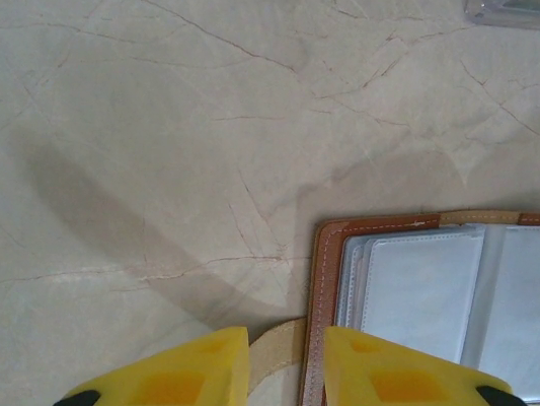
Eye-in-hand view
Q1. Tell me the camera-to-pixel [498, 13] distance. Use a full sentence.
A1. The distance between the lens and pixel [498, 13] is 15.1 cm.

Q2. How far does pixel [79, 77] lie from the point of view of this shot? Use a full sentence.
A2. In this image, the depth of pixel [79, 77] is roughly 11.1 cm.

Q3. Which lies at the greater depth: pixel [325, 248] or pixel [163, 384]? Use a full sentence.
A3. When pixel [325, 248] and pixel [163, 384] are compared by camera distance, the farther is pixel [325, 248].

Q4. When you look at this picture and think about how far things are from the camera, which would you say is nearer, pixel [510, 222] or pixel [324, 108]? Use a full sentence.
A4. Of pixel [324, 108] and pixel [510, 222], the one nearer the lens is pixel [324, 108].

